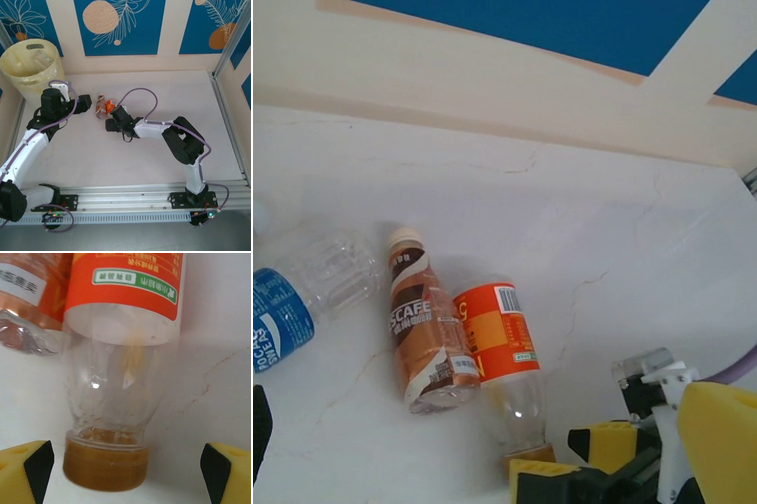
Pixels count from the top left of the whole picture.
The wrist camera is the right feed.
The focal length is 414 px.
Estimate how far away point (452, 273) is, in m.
0.415
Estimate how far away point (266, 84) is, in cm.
44.4
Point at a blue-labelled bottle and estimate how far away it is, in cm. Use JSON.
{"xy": [263, 327], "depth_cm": 26.7}
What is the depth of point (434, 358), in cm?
29.7
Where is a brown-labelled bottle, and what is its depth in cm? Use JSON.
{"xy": [421, 327], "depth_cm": 31.2}
